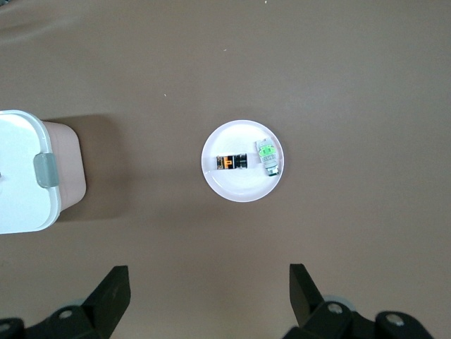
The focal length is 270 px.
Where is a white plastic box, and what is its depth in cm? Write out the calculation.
Location: (43, 181)
Endpoints: (42, 121), (42, 229)
Span in the image = 229 - 121 = 108 px
Actual span ~ 20.8 cm
Distance = focal length * actual span / span in the image = 270 * 20.8 / 108 = 52.0 cm
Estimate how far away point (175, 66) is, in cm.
60.4
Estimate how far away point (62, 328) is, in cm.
9.5
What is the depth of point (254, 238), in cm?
64.6
